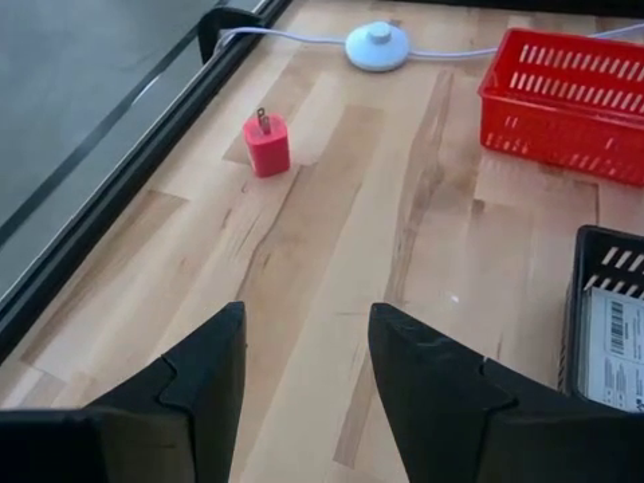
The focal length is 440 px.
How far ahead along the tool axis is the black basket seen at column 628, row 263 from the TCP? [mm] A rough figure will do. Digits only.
138
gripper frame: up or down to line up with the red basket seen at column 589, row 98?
up
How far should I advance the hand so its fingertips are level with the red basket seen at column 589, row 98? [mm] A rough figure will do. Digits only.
313
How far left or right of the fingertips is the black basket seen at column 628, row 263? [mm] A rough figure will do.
right: 200
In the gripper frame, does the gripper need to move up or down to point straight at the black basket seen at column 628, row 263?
down
